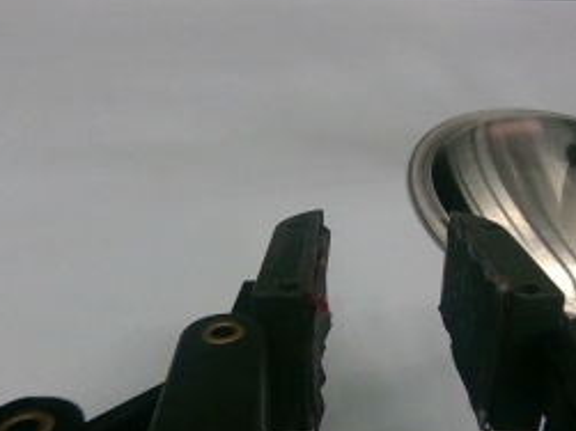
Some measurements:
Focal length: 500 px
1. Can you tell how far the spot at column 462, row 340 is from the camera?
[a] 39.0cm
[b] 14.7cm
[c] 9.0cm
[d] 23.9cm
[c] 9.0cm
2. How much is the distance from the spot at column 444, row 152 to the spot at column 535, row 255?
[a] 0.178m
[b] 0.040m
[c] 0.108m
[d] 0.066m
[d] 0.066m
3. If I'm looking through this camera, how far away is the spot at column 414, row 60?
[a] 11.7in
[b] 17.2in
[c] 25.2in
[a] 11.7in
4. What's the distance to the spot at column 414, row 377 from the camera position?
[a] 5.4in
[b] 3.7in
[a] 5.4in
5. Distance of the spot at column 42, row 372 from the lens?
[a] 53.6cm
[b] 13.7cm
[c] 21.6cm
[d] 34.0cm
[b] 13.7cm
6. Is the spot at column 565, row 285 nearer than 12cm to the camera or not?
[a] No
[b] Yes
[a] No
